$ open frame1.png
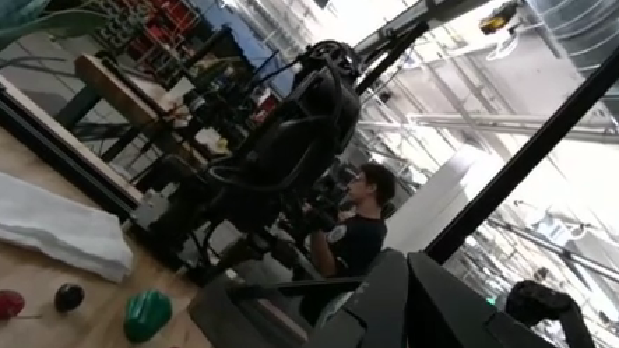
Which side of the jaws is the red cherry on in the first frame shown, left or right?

left

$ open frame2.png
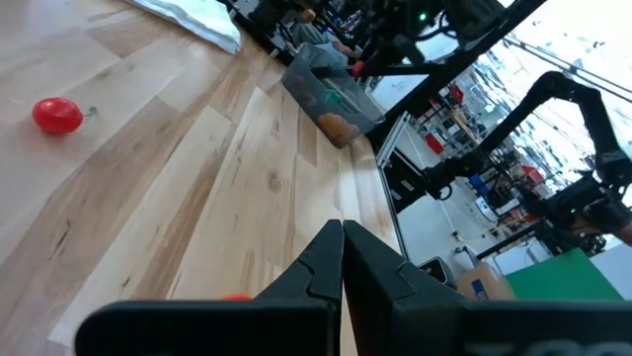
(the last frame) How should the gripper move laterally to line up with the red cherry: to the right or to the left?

left

